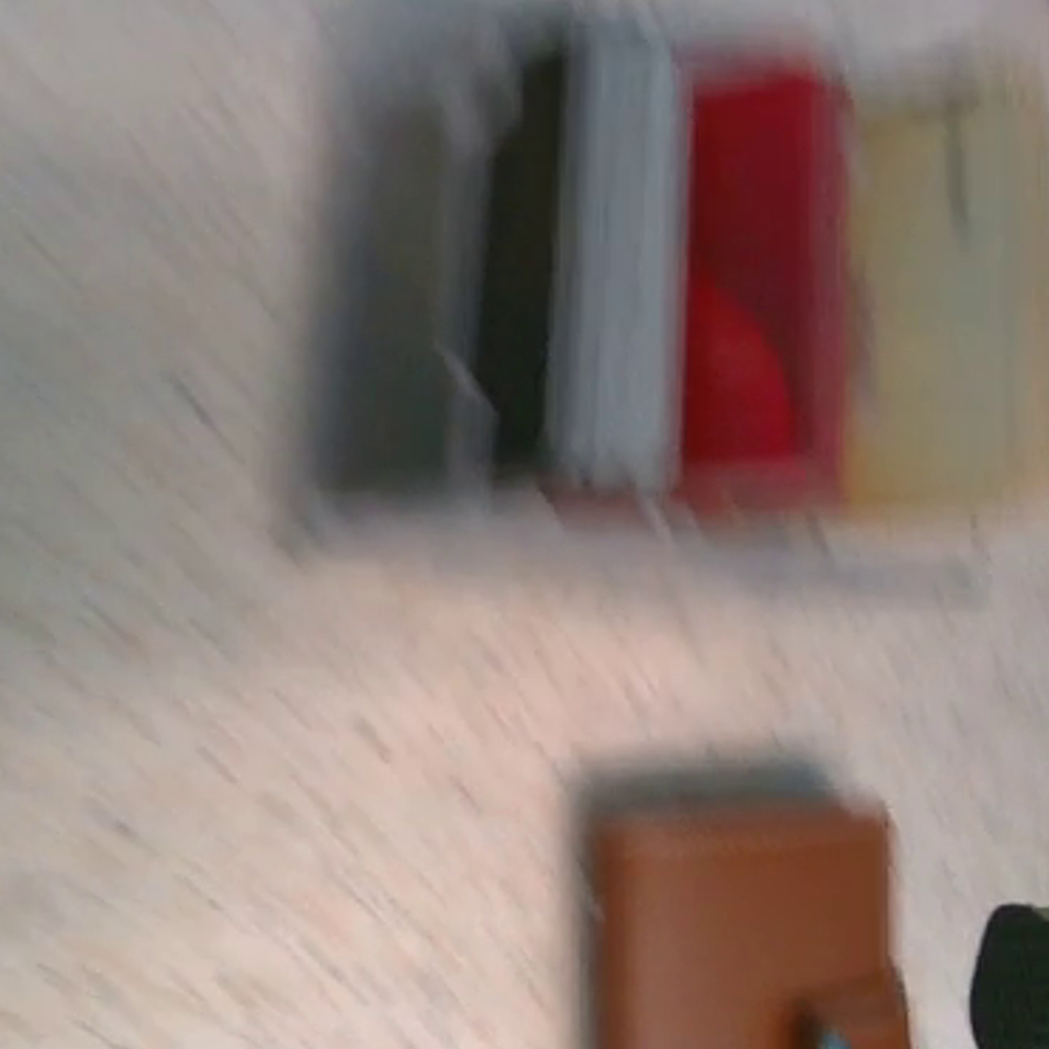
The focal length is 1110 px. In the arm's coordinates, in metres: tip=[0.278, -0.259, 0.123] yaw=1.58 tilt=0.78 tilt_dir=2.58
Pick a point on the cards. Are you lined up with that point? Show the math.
Cards: at (671, 278)
Going straight down, the gripper lands at: (152, 843)
Error right in the picture: about 0.072 m
Error up in the picture: about 0.097 m
Picture right, in the arm's axes = (cos(yaw), sin(yaw)) = (cos(1.58), sin(1.58)) = (-0.009, 1.000)
Picture up, in the arm's axes = (-sin(yaw), cos(yaw)) = (-1.000, -0.009)
Move = error right * picture right + error up * picture up = 0.072 * (-0.009, 1.000) + 0.097 * (-1.000, -0.009) = (-0.098, 0.071) m
New position = tip + move = (0.278, -0.259) + (-0.098, 0.071) = (0.180, -0.188) m
Length of the move = sqrt((-0.098)^2 + 0.071^2) = 0.121 m
Lined up (within 0.02 m)? 0.121 >= 0.02, so no
